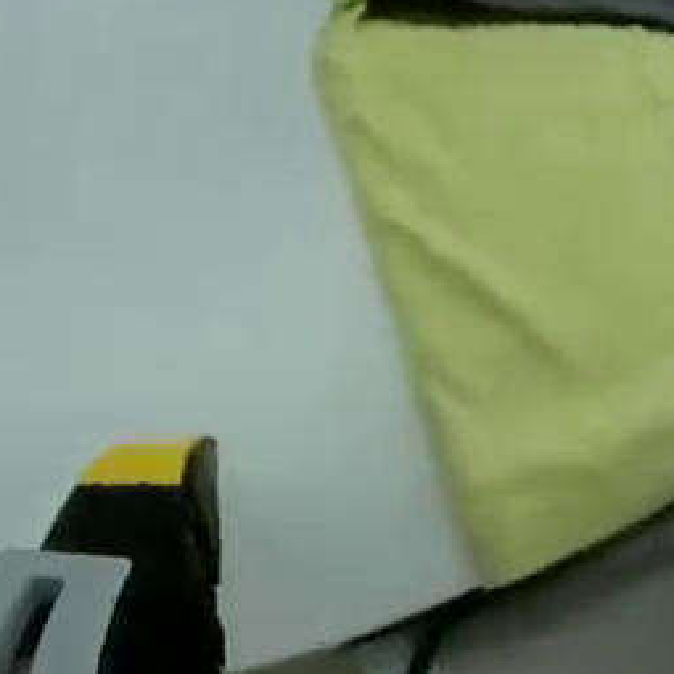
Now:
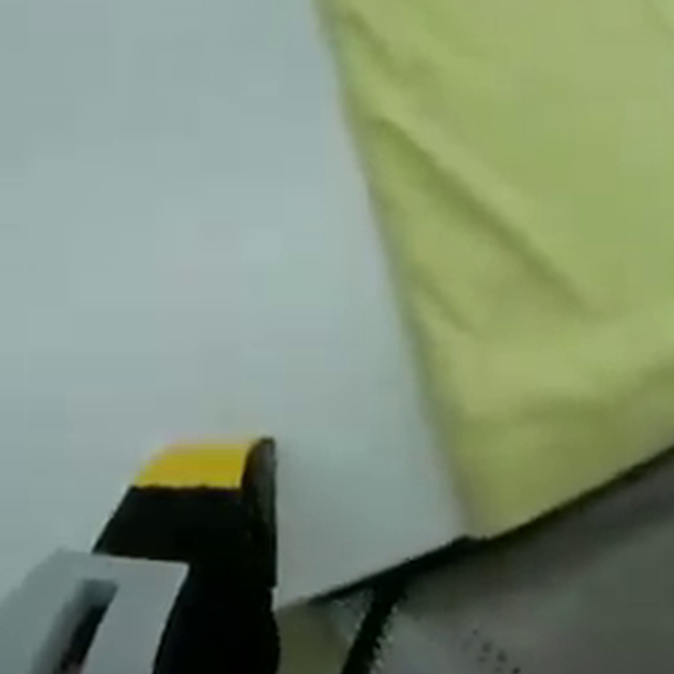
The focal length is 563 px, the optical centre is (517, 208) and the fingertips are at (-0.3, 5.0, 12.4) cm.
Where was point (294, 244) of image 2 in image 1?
[312, 337]
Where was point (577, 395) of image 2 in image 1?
[580, 457]
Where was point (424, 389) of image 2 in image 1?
[435, 459]
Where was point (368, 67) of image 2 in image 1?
[373, 170]
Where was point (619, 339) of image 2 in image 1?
[621, 403]
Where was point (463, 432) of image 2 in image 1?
[471, 495]
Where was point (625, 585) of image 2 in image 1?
[633, 628]
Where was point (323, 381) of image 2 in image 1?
[339, 453]
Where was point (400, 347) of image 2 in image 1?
[412, 423]
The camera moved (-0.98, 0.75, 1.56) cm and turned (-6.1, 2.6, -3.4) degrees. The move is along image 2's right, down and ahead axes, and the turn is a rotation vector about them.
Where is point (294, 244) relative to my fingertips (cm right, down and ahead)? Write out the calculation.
Same point in image 1: (312, 337)
Lens distortion: too large to triangulate
Depth by eye ≈ 14.3 cm
Right of the camera ≈ -6.0 cm
Down from the camera ≈ 1.0 cm
From the fingertips = (right, down, depth) - fingertips = (-6.0, 1.0, 14.3) - (-0.3, 5.0, 12.4) = (-5.7, -4.0, 1.9) cm
Would the fingertips close on that exact spot? no
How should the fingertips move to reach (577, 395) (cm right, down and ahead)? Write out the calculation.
Same point in image 1: (580, 457)
Lens distortion: significant, but it mostly cancels in the depth
Corrected for the turn = (580, 457) rotated by (6.1, -2.6, 3.4) degrees = (540, 390)
Disparity in x = 540 - 577 = -37 px
Pixels from centre = 540 - 517 = 23 px
Depth = (focal length * move right - pixels from centre * move ahead) / disparity = (563 * (-0.98) - 23 * 1.56) / (-37) = (-551.74 - 35.88) / (-37) = -587.62 / (-37) = 15.9 cm
Right of the camera ≈ 1.8 cm
Down from the camera ≈ 5.5 cm
From the fingertips = (right, down, depth) - fingertips = (1.8, 5.5, 15.9) - (-0.3, 5.0, 12.4) = (2.1, 0.5, 3.5) cm
Would the fingertips close on that exact spot? no
